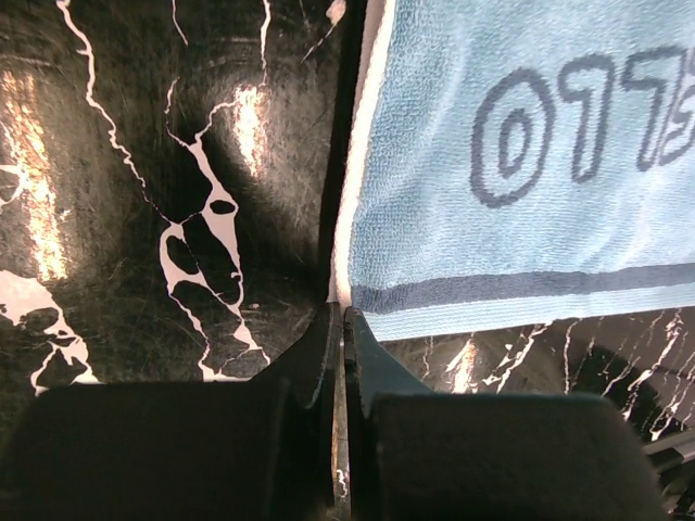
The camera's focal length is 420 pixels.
The point at 449,225 or the point at 216,237: which one is farther away from the camera?
=> the point at 449,225
What's the z-distance of the point at 648,123 from the camera? I need it in cm.
=> about 18.5 cm
Report the depth value at the point at 477,105. I need it in cm.
=> about 14.8 cm
